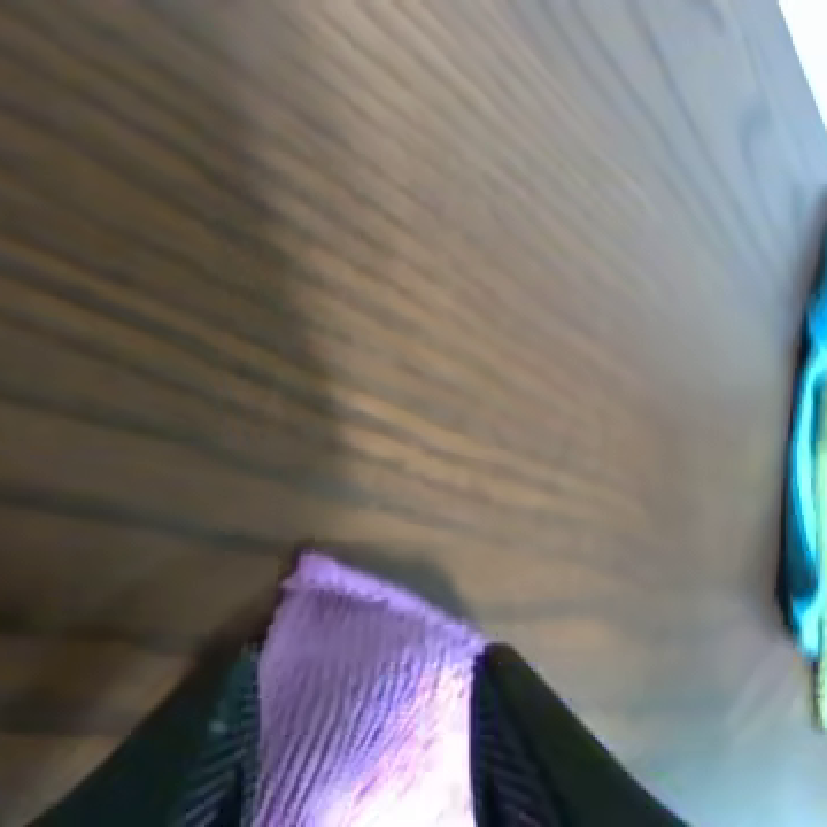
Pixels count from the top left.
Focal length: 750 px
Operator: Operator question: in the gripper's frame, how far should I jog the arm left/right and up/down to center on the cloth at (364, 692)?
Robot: 0.002 m right / 0.028 m down
